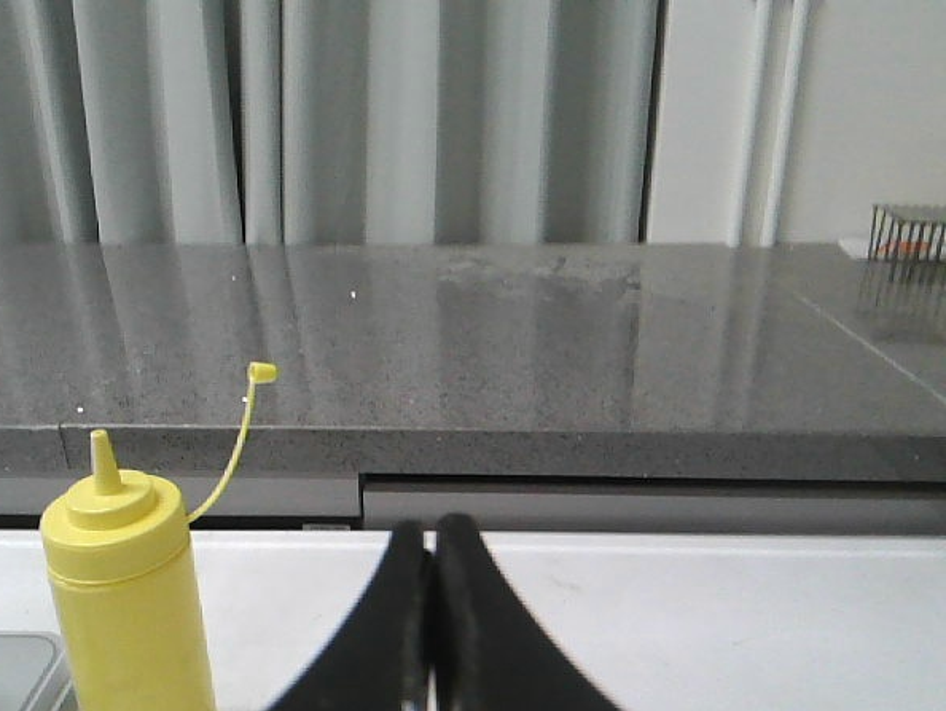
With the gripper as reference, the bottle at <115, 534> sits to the left.
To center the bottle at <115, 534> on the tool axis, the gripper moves 14.0 centimetres left and 11.6 centimetres down.
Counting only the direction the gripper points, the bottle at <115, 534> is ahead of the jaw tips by 19.2 centimetres.
